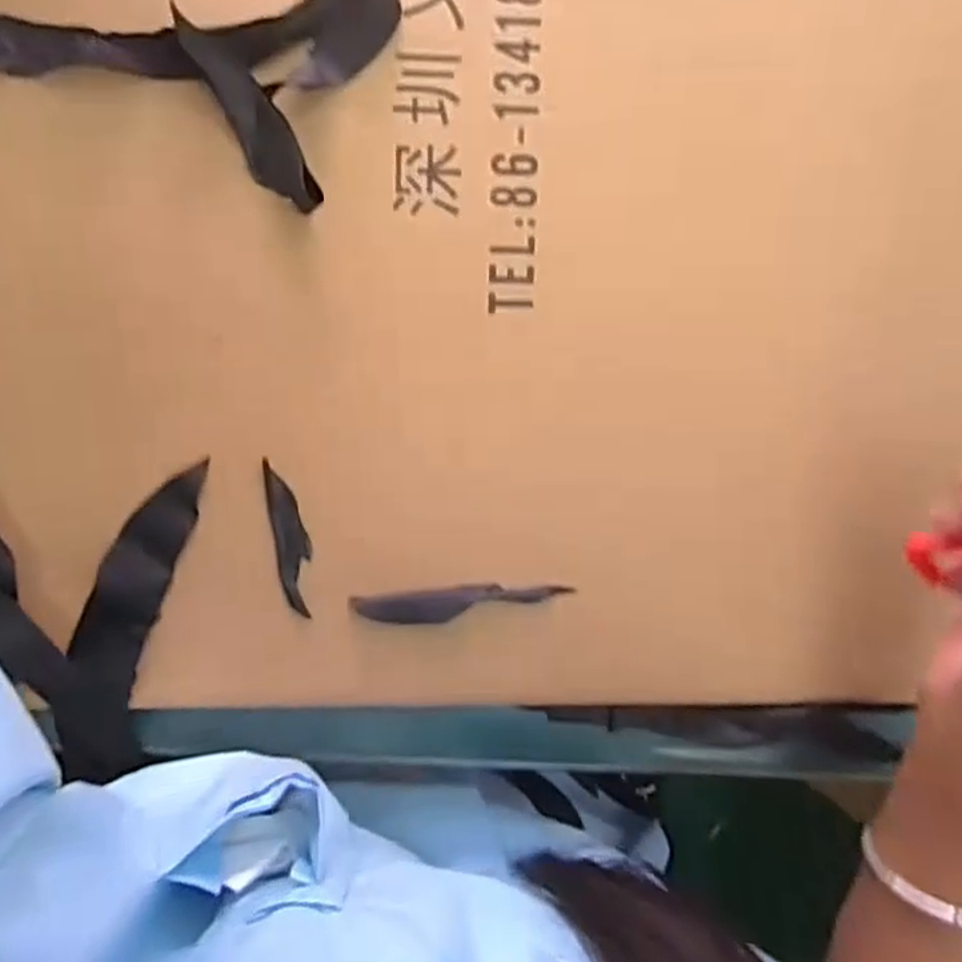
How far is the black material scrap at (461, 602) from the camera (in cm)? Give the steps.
Edges: (354, 614), (576, 591)
Real span ≈ 9.7 cm
Apparent span = √((576 − 354)² + (614 − 591)²) = 223 px
Focal length ≈ 840 px
Depth = focal length × real span ÷ apparent span = 840 × 9.7 ÷ 223 = 36.5 cm
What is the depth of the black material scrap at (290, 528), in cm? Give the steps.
Edges: (268, 460), (296, 614)
Real span ≈ 6.6 cm
Apparent span = √((296 − 268)² + (614 − 460)²) = 157 px
Depth = focal length × real span ÷ apparent span = 840 × 6.6 ÷ 157 = 35.3 cm
